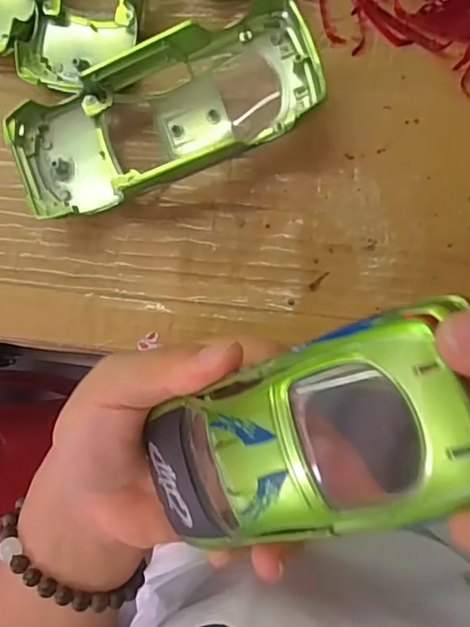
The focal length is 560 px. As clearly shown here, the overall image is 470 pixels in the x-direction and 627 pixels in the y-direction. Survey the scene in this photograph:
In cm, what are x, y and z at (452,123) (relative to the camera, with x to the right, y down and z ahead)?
(9.3, -8.1, 25.0)

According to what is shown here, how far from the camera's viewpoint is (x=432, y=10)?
253 mm

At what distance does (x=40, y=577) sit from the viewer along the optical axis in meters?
0.24

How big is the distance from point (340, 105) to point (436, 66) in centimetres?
4.3

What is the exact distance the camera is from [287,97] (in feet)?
0.81

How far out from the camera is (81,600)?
242 millimetres

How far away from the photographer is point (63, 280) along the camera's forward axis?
256 millimetres

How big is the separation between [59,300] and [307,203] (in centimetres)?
12.1

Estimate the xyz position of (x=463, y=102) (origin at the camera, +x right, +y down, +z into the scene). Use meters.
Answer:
(0.098, -0.090, 0.251)

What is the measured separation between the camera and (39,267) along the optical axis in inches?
10.15

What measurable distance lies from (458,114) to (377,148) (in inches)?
1.42

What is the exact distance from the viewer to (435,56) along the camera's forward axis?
253mm

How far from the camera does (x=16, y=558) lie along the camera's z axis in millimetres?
246

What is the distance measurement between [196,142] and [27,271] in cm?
9.8

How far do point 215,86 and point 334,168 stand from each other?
0.214ft

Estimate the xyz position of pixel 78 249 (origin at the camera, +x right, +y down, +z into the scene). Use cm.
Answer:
(-7.3, -3.0, 26.0)

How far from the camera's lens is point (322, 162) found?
25.5 cm

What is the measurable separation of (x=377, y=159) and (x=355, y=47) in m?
0.05
